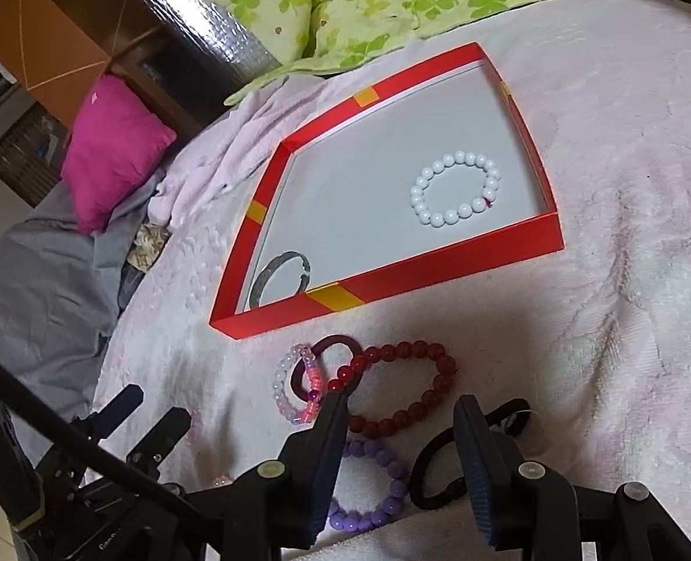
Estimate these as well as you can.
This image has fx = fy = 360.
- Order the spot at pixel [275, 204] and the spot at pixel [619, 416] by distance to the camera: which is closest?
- The spot at pixel [619, 416]
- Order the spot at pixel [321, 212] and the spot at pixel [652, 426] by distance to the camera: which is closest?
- The spot at pixel [652, 426]
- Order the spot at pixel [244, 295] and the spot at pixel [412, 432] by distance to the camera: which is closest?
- The spot at pixel [412, 432]
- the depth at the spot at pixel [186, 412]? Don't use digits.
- Twenty-one centimetres
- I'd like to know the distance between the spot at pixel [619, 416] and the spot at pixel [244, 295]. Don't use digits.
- Thirty centimetres
